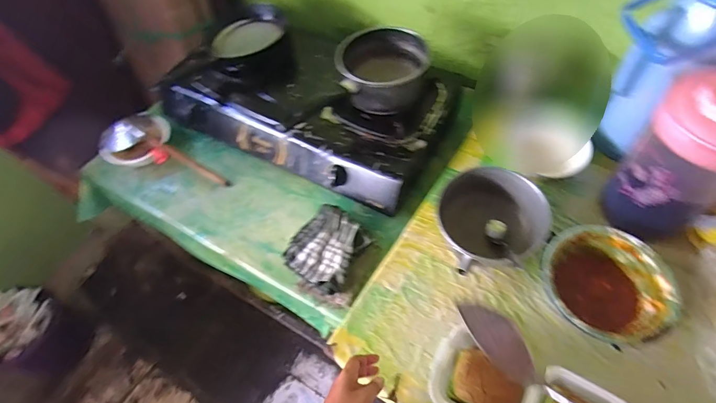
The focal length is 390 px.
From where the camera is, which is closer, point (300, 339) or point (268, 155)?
point (268, 155)

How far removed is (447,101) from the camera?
910 millimetres

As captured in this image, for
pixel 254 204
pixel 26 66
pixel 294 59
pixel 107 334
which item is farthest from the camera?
pixel 107 334

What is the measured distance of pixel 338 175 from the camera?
83.6cm

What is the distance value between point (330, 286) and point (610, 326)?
0.466m

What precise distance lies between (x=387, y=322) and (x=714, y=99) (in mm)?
552

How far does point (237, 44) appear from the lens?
101.3cm

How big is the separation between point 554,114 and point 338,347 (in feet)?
2.039

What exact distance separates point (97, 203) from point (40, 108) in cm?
42.5

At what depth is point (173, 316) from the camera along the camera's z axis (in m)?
1.473

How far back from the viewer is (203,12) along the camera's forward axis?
1.229 m

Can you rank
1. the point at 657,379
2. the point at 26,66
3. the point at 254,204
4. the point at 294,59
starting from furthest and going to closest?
1. the point at 26,66
2. the point at 294,59
3. the point at 254,204
4. the point at 657,379

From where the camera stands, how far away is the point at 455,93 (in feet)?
3.122

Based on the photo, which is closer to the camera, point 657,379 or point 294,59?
point 657,379

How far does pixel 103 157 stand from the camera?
0.984 metres

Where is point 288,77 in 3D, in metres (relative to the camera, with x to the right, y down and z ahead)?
(-0.183, -0.326, 1.032)

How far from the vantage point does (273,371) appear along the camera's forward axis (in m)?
1.326

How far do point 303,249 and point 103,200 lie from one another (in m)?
0.636

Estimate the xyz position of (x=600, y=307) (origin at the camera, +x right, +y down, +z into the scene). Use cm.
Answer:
(38.7, 16.9, 62.4)

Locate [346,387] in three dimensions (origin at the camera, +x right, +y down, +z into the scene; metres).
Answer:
(-0.014, 0.225, 0.476)

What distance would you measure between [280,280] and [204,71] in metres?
0.569

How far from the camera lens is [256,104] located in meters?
1.010

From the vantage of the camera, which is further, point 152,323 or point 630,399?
point 152,323
